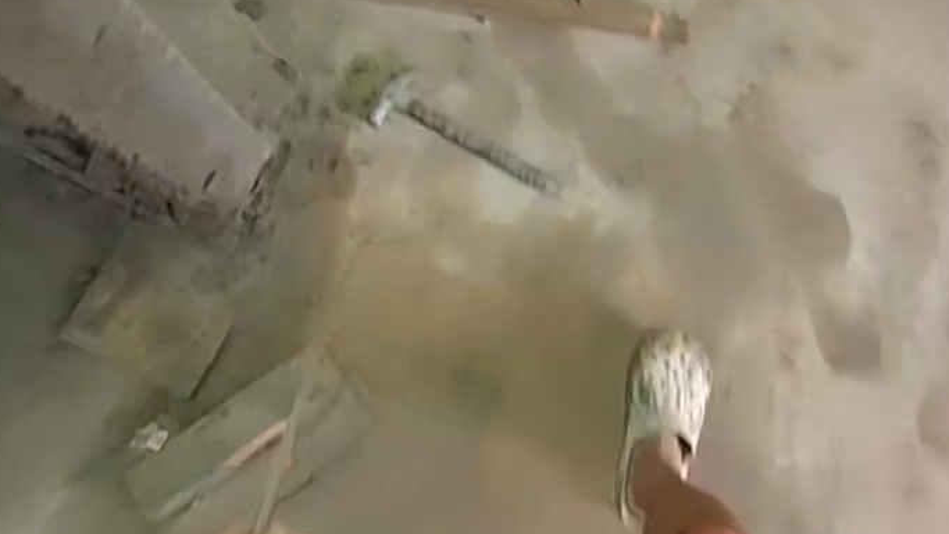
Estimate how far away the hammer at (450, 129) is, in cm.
128.2
